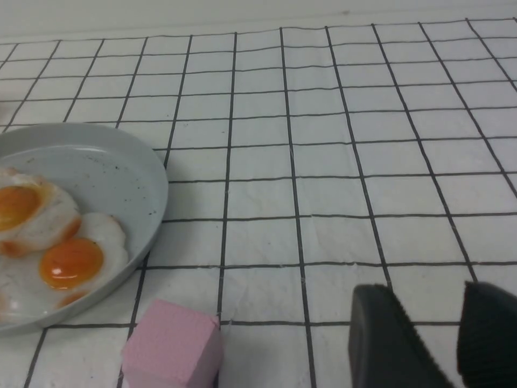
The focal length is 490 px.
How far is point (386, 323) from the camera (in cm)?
9.3
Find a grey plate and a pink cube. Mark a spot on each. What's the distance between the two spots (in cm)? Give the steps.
Grey plate: at (111, 161), depth ≈ 37.5 cm
Pink cube: at (174, 345), depth ≈ 22.0 cm
Offset in the image plane ≈ 11.6 cm
Depth offset = 37.5 - 22.0 = 15.5 cm
Distance = √(offset in the image plane² + depth offset²) = √(11.6² + 15.5²) = 19.4 cm
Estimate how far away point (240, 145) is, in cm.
38.4
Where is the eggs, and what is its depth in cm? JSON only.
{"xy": [10, 207], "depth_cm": 31.3}
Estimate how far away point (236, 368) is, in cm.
24.8
